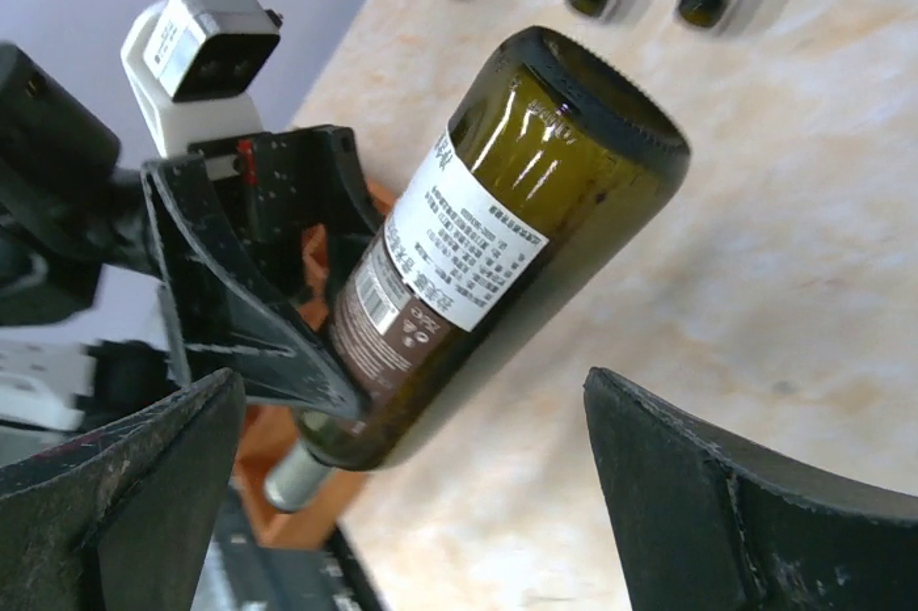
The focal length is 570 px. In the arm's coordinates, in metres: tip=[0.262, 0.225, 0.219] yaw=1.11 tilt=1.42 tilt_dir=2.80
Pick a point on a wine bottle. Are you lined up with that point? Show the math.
Wine bottle: pixel (551, 171)
Spot straight below the gripper: (673, 493)
Offset right in the image ≈ 0.041 m (as if seen from straight overhead; perspective puts the point's pixel left of the landing spot)
Offset up in the image ≈ 0.054 m
Image right, in the arm's axes = (cos(yaw), sin(yaw)) = (cos(1.11), sin(1.11)) = (0.445, 0.896)
Image up, in the arm's axes = (-sin(yaw), cos(yaw)) = (-0.896, 0.445)
Move = offset right × image right + offset up × image up = 0.041 × (0.445, 0.896) + 0.054 × (-0.896, 0.445) = (-0.030, 0.061) m
Target = tip + move = (0.262, 0.225) + (-0.030, 0.061) = (0.232, 0.286) m
Length of the move = √((-0.030)² + 0.061²) = 0.068 m
Lined up (within 0.02 m)? 0.068 ≥ 0.02, so no
